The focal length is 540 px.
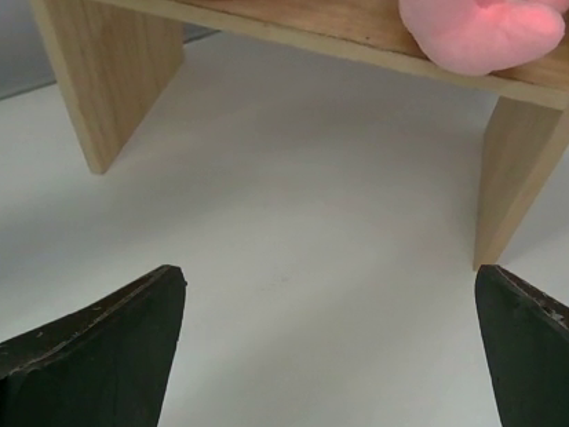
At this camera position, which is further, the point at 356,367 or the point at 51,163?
the point at 51,163

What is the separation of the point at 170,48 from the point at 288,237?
269mm

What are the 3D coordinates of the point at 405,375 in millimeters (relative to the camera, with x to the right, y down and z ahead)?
(99, 132, 432)

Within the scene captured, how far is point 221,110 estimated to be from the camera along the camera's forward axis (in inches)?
24.13

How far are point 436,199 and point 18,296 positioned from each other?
0.392m

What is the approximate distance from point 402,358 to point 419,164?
0.738 feet

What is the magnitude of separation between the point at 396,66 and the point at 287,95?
296 millimetres

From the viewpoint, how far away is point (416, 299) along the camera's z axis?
47.5 centimetres

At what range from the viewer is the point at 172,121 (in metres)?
0.600

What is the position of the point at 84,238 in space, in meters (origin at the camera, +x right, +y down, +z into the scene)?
(-0.178, 0.023, 0.505)

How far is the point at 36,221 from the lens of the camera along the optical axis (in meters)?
0.515

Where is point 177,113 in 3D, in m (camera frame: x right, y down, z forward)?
(-0.117, -0.110, 0.608)

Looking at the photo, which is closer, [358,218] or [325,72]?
[358,218]

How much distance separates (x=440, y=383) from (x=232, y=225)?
23.4 cm

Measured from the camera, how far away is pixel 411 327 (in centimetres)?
45.9

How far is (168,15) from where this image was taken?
37.4 centimetres

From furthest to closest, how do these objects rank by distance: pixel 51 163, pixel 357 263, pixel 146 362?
pixel 51 163 → pixel 357 263 → pixel 146 362

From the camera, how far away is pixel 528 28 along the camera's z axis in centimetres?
27.2

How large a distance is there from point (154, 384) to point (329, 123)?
1.658 ft

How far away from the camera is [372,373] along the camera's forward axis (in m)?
0.433

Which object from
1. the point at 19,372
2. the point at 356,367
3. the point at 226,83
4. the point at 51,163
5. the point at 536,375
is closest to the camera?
the point at 19,372

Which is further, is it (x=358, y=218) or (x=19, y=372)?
(x=358, y=218)

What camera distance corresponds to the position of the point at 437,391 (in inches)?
16.69
